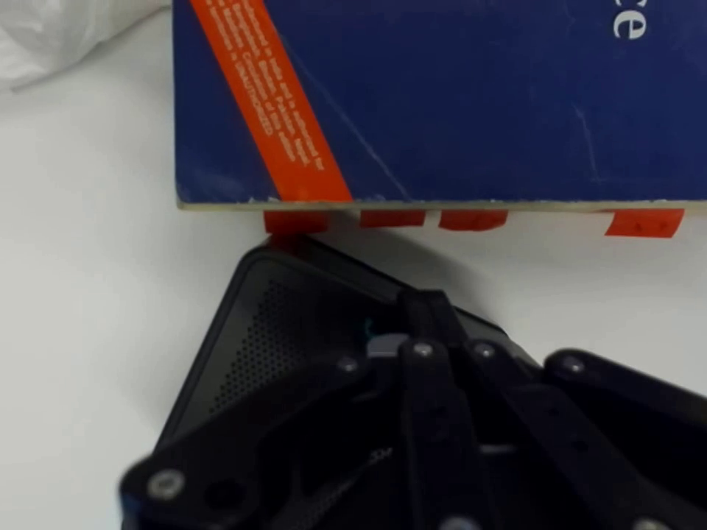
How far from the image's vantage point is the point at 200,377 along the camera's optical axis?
184mm

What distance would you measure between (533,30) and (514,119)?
3.2cm

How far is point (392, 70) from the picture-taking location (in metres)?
0.196

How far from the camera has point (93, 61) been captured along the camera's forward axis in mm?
232

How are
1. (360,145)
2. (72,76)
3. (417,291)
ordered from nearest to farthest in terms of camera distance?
(417,291)
(360,145)
(72,76)

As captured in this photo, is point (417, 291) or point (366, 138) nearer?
point (417, 291)

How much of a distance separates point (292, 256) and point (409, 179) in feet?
0.168

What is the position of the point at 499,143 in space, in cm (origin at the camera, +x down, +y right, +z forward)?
(-4.4, 5.2, 19.9)

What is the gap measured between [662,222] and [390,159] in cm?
11.3

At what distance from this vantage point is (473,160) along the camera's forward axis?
0.651 feet

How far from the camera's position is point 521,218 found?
24.8 cm

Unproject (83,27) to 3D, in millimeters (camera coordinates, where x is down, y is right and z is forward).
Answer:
(-100, -113, 221)

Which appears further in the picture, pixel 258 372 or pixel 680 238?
pixel 680 238

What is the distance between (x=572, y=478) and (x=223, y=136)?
0.514 ft

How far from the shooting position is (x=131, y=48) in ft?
0.763

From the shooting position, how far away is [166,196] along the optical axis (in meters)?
0.241

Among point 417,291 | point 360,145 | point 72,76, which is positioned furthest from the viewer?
point 72,76

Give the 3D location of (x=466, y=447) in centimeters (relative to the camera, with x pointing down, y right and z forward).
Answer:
(3.0, 1.8, 8.9)

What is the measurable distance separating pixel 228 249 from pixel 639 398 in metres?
0.179

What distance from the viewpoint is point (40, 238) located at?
9.51 inches

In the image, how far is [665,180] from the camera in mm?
201
